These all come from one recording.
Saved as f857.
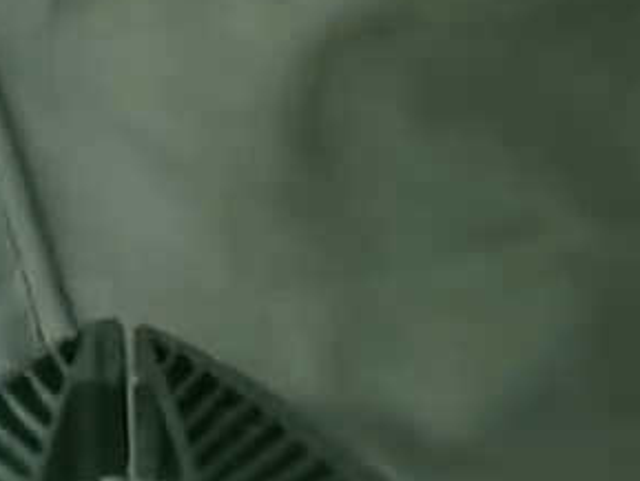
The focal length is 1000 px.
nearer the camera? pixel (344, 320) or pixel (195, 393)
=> Pixel (195, 393).
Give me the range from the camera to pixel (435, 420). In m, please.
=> 0.208 m.
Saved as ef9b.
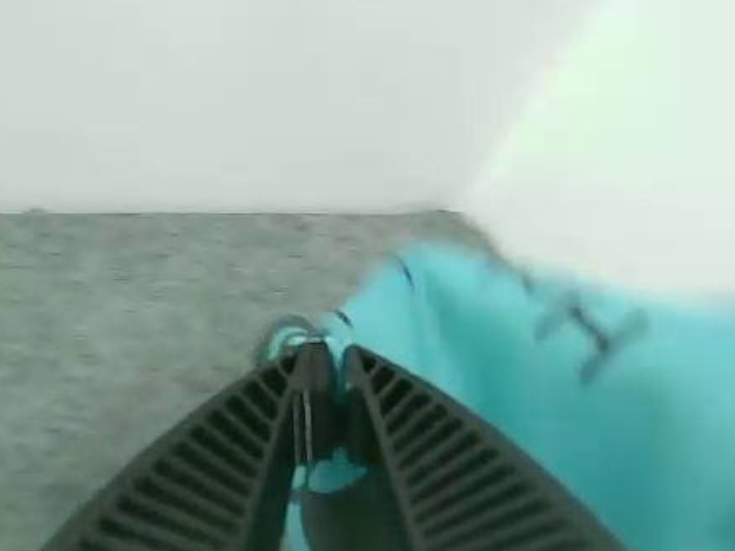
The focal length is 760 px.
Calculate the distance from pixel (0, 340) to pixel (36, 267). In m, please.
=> 0.047 m.
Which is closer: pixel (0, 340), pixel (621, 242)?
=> Pixel (0, 340).
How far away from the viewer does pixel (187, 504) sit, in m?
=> 0.092 m.
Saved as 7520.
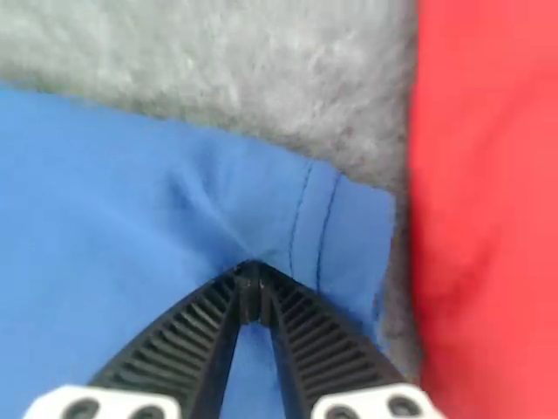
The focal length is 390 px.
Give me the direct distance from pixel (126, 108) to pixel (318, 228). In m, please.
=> 0.070 m.
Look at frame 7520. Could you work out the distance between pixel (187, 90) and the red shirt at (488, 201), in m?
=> 0.095 m.
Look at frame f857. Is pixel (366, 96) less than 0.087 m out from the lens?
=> No.
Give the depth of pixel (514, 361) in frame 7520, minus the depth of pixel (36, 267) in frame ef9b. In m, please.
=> -0.238 m.
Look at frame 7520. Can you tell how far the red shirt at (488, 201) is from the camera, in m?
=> 0.112 m.
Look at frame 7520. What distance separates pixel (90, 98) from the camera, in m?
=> 0.121 m.
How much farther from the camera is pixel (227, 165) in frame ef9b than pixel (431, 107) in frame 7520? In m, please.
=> 0.314 m.
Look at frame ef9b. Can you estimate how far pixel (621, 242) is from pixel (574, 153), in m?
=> 0.075 m.
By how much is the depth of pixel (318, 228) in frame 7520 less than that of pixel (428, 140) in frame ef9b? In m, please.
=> 0.406 m.
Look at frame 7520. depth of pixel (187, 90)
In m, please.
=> 0.123 m.
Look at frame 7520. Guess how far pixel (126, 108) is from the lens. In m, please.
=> 0.122 m.
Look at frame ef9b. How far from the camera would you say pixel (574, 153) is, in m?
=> 0.556 m.
